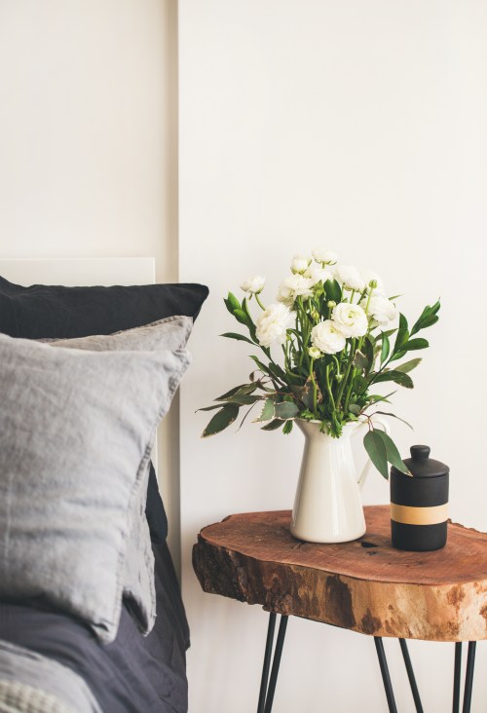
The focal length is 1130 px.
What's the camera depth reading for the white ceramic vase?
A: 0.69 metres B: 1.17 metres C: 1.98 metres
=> C
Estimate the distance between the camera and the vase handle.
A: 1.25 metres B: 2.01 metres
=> B
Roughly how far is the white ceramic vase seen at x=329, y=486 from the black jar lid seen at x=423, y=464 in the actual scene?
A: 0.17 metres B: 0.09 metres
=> A
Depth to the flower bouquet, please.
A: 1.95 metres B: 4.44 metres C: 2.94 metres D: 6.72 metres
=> A
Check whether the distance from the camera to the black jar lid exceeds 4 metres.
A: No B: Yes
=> A
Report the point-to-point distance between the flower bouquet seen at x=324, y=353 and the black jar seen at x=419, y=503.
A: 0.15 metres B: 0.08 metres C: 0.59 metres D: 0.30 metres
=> D
